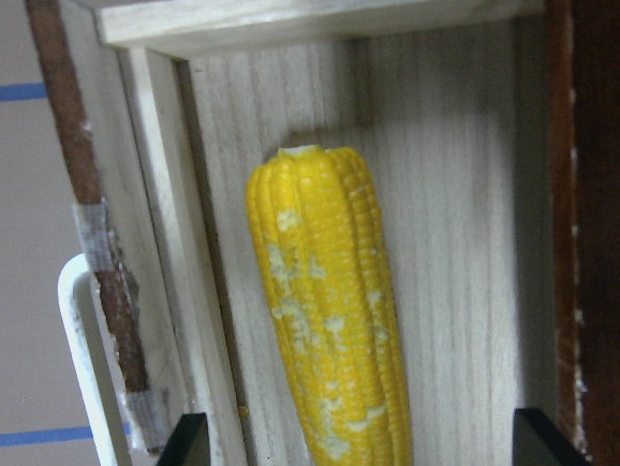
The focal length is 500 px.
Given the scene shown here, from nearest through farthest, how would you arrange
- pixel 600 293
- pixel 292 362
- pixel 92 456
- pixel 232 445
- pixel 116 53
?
pixel 600 293
pixel 116 53
pixel 292 362
pixel 232 445
pixel 92 456

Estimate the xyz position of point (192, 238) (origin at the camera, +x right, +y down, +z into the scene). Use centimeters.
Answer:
(-4.6, 0.2, 19.6)

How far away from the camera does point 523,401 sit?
238 mm

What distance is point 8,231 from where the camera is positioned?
335 mm

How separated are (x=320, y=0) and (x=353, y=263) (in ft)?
0.284

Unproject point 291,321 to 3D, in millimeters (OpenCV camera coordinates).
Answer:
(-7, 33, 184)

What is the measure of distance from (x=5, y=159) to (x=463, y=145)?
287 millimetres

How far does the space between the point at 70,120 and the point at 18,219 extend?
0.234 m

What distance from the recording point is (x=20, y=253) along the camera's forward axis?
0.338 meters

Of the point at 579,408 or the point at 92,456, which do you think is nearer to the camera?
the point at 579,408

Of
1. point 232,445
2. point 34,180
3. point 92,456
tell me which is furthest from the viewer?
point 92,456

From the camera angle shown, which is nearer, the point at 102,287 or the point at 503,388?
the point at 102,287

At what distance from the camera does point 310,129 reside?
21.2cm

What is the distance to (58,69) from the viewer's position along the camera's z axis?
0.446 feet

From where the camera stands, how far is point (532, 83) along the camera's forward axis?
8.14 inches

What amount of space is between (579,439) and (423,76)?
5.71 inches

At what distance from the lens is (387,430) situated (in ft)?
0.646

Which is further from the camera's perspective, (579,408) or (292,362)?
(292,362)

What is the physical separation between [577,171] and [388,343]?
0.309 feet

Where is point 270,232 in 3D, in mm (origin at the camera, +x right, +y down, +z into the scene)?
(-14, 0, 177)

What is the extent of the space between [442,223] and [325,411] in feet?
0.312

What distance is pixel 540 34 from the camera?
20.2cm

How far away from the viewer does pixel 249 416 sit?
0.241 meters
